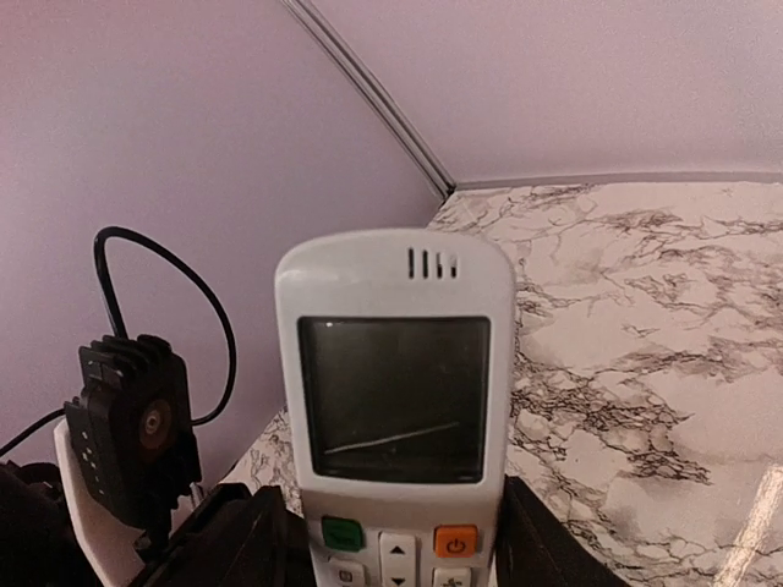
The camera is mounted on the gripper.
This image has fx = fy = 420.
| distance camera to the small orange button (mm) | 80 |
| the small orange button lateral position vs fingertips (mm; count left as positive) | -14 |
